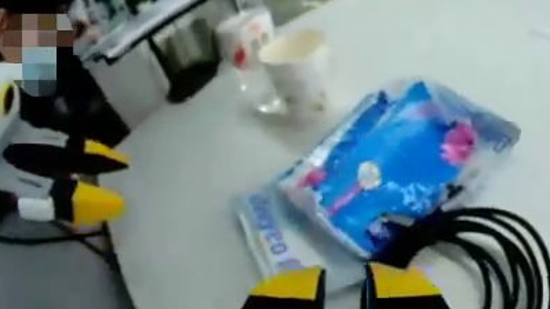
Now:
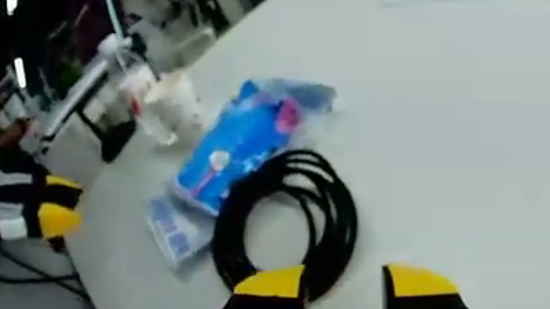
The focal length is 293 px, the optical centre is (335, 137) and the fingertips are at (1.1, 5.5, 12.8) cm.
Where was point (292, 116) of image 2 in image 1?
[467, 146]
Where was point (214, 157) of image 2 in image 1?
[362, 170]
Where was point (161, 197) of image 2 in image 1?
[264, 194]
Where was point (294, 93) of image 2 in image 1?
[473, 118]
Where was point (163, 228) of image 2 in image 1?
[268, 243]
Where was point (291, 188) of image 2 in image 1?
[470, 246]
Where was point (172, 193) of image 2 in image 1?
[283, 193]
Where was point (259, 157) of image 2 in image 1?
[425, 190]
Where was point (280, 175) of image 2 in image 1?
[459, 228]
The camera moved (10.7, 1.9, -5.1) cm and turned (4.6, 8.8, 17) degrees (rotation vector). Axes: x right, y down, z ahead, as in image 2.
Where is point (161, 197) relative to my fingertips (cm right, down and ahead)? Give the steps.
Match in image 1: (264, 194)
Lens distortion: too large to triangulate
Depth ≈ 26.5 cm
Right of the camera ≈ -18.3 cm
Down from the camera ≈ 6.4 cm
From the fingertips = (right, down, depth) - fingertips = (-18.3, 6.4, 26.5) - (1.1, 5.5, 12.8) = (-19.4, 0.9, 13.7) cm
Between the fingers? no
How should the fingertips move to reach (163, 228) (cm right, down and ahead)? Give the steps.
Match in image 1: (268, 243)
Lens distortion: too large to triangulate
Depth ≈ 22.1 cm
Right of the camera ≈ -15.5 cm
Down from the camera ≈ 8.2 cm
From the fingertips = (right, down, depth) - fingertips = (-15.5, 8.2, 22.1) - (1.1, 5.5, 12.8) = (-16.6, 2.7, 9.3) cm
Between the fingers? no
